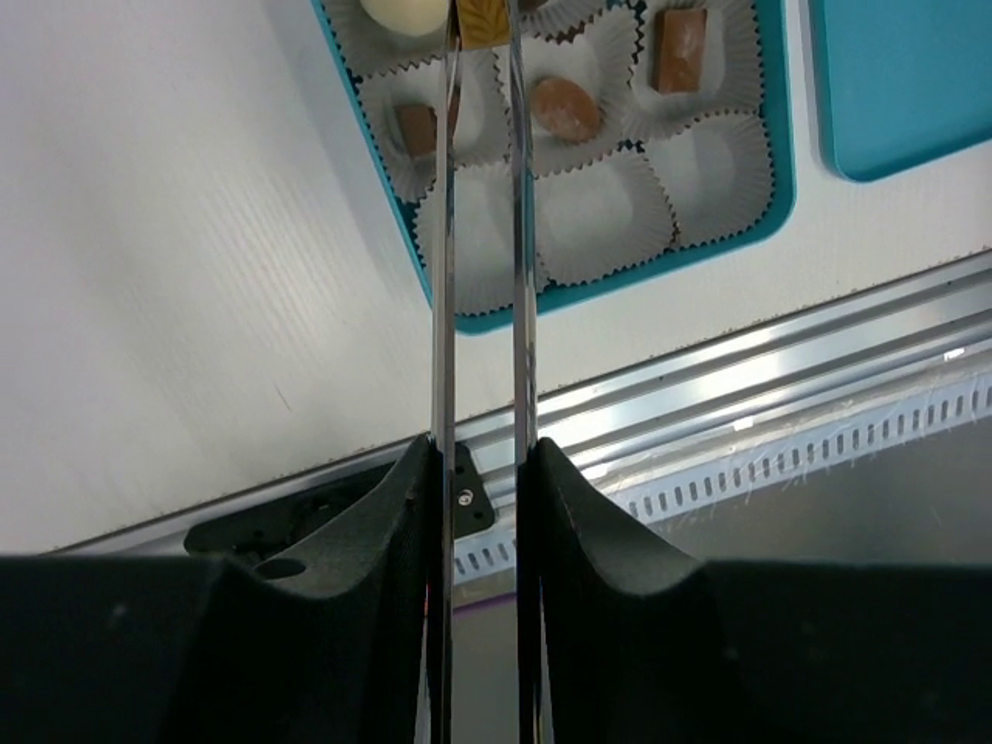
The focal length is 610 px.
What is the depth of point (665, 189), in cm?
31.1
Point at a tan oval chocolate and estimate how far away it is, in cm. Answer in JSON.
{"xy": [563, 107], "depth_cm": 29.4}
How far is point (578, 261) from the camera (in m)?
0.32
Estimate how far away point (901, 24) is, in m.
0.31
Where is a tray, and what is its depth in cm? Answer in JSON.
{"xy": [904, 65], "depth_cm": 32.1}
